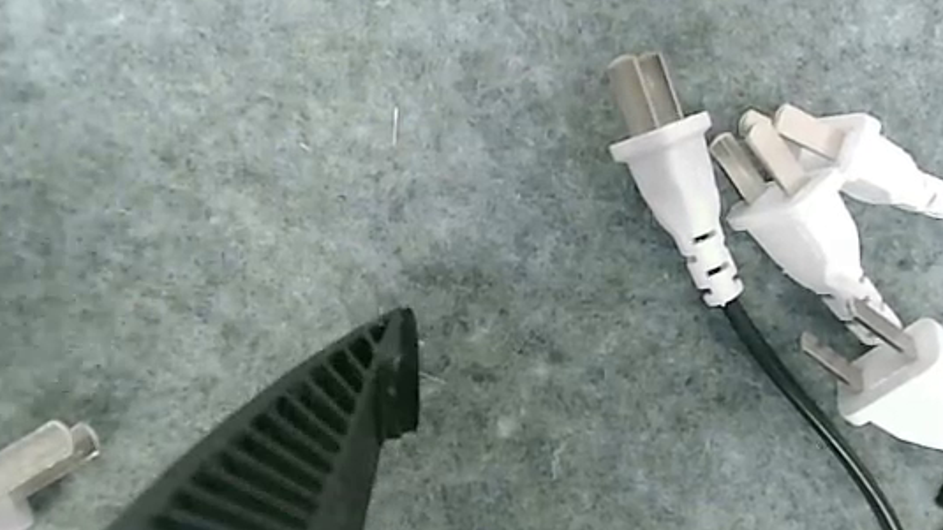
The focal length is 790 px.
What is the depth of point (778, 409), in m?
0.16
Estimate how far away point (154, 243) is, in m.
0.15
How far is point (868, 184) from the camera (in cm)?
16.0
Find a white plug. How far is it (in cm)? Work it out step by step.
Position in the image: (848, 143)
Edge pixels: (850, 196), (889, 139)
Apparent size = sqrt((889 - 850)^2 + (196 - 139)^2) = 69 px
Physical size: about 1.3 cm
Distance = focal length * physical size / apparent size = 790 * 1.3 / 69 = 14.9 cm
